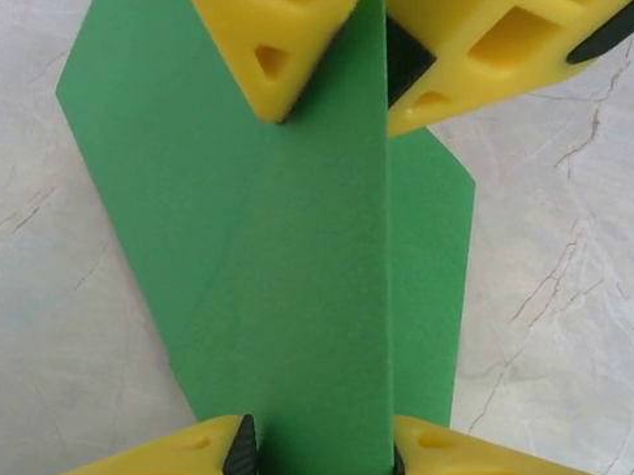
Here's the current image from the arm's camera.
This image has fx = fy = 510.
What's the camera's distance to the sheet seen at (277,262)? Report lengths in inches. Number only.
3.6
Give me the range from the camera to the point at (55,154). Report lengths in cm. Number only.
15.6
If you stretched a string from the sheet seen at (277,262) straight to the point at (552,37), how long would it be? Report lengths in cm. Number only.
5.5
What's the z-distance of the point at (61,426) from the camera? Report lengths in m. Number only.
0.118
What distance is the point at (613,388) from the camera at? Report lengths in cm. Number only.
12.4
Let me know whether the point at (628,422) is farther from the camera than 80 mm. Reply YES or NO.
YES
